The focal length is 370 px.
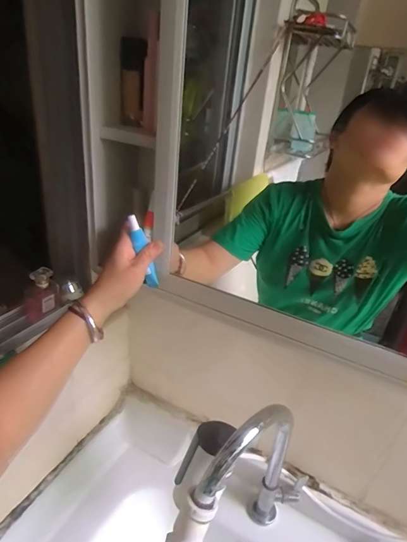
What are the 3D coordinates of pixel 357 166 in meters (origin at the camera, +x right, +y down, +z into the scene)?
(0.306, -0.208, 0.729)

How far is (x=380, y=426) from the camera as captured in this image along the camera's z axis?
0.60m

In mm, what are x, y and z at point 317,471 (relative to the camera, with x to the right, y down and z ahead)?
(215, 378, 690)

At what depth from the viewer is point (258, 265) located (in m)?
0.89

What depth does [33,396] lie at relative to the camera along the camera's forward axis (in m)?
0.42

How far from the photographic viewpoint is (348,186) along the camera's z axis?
2.465ft

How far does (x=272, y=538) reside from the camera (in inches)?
27.02

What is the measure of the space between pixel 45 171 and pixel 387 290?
2.550ft

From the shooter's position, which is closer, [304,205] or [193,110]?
[304,205]

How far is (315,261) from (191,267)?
0.27 meters

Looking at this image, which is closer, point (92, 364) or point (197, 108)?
point (92, 364)

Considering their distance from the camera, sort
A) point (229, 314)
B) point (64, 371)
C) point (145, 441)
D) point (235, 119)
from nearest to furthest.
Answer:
point (64, 371) < point (229, 314) < point (145, 441) < point (235, 119)

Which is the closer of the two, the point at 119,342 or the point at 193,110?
the point at 119,342

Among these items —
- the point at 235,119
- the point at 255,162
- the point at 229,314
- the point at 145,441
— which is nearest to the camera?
the point at 229,314

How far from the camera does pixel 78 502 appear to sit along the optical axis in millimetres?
688

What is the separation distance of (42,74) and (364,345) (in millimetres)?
660

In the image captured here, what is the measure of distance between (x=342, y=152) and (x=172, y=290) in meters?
0.48

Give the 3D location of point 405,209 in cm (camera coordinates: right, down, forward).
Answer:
(40.6, -12.4, 73.7)

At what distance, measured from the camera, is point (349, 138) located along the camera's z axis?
742 millimetres

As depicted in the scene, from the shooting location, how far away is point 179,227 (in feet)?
3.43

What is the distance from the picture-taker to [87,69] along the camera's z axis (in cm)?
45.6

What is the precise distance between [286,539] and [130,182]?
27.82 inches

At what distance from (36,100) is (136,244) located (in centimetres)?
38.5
